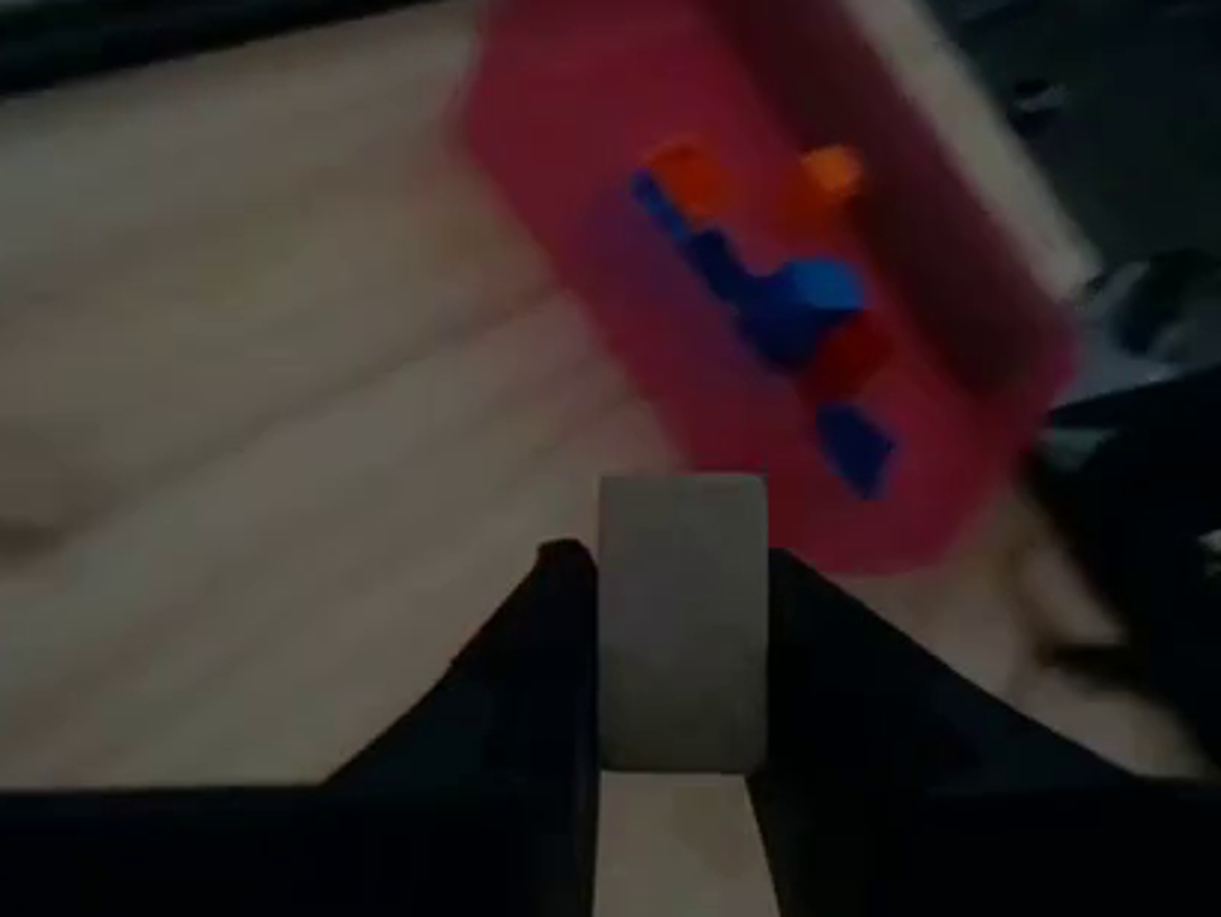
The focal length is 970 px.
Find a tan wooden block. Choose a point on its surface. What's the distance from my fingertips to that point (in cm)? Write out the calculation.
Where the fingertips would meet: at (673, 594), depth ≈ 11.0 cm
Tan wooden block: at (686, 552), depth ≈ 8.6 cm
Forward = object depth − fingertip depth = 8.6 − 11.0 = -2.4 cm
Right of the fingertips ≈ -0.1 cm
Down from the fingertips ≈ -0.8 cm
Distance = √(forward² + right² + down²) = √((-2.4)² + (-0.1)² + (-0.8)²) = 2.5 cm
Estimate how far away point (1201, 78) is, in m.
2.685
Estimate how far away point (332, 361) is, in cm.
32.3
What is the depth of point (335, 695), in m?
0.286
